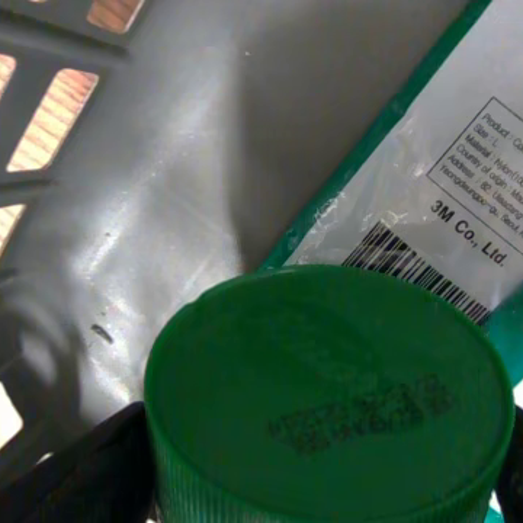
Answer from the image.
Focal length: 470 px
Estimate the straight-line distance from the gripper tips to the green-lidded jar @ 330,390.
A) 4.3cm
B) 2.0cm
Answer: B
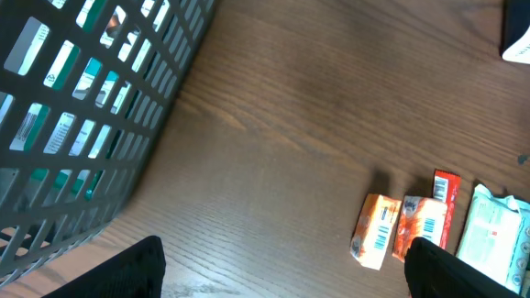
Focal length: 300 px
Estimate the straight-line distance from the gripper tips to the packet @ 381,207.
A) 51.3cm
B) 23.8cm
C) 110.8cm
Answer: B
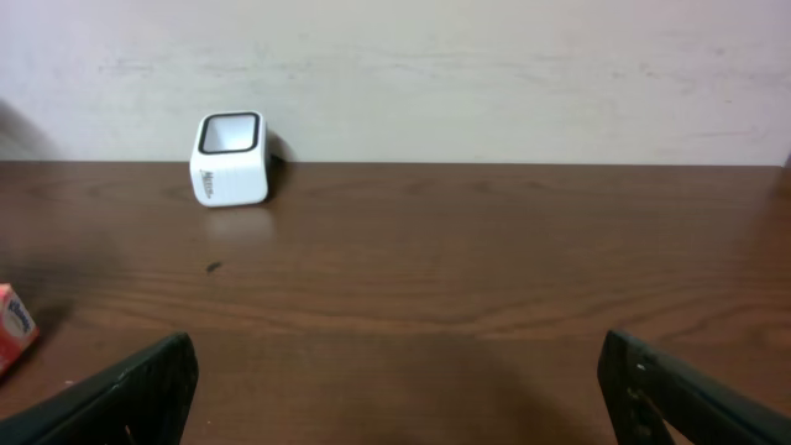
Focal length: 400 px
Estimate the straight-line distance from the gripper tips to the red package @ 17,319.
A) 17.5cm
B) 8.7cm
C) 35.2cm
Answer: C
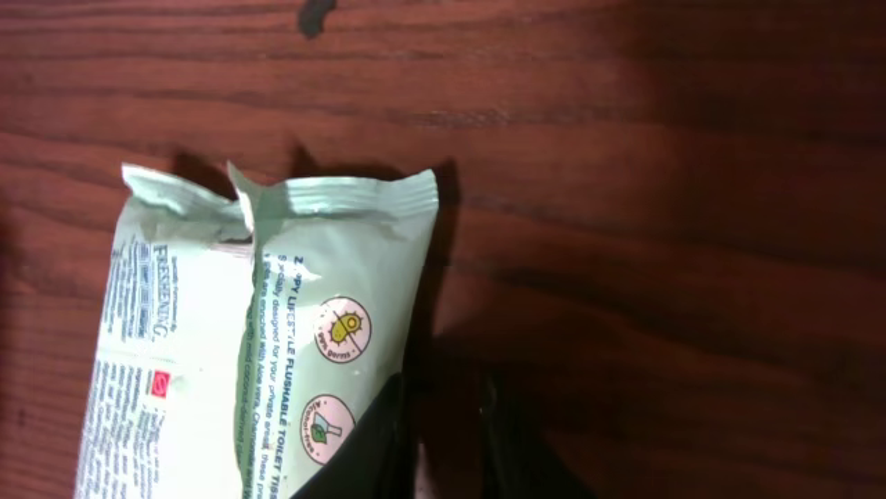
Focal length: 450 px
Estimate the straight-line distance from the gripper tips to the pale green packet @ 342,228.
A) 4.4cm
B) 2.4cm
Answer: A
